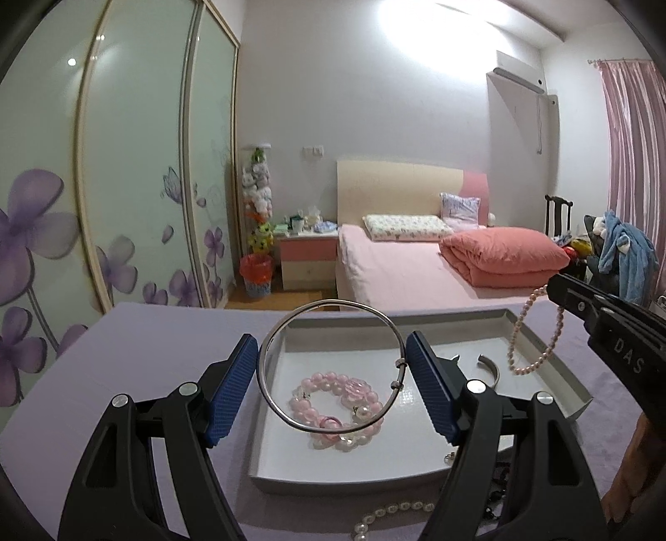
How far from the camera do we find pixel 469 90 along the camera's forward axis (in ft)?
5.81

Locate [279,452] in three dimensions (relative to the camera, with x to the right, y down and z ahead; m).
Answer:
(-0.044, 0.151, 0.170)

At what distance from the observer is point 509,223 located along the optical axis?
2.24 m

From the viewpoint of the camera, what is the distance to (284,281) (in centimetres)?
203.1

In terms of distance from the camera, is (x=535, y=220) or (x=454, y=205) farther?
(x=535, y=220)

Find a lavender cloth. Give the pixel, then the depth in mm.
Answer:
[167,353], 276 mm

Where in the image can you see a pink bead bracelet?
[339, 405]

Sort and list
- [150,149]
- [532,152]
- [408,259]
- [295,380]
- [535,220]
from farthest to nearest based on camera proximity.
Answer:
[535,220], [532,152], [408,259], [150,149], [295,380]

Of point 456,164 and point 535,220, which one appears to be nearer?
point 456,164

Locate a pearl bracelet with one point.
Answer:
[534, 333]

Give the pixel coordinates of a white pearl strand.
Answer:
(393, 508)

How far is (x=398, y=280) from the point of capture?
47.49 inches

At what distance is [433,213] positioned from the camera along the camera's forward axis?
6.953 ft

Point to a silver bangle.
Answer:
(328,367)

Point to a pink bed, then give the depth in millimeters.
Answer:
(416, 266), 1358 millimeters

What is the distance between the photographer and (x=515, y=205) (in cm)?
217.2

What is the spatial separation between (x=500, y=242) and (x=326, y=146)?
1.54 meters

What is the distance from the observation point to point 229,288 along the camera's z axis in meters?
1.93

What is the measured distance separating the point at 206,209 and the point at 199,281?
1.552 feet

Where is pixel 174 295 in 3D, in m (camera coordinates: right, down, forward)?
(-0.825, 0.132, 1.154)

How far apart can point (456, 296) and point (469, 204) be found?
1.38 m

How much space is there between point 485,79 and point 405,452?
3002 mm

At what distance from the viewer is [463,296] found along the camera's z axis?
3.480 ft
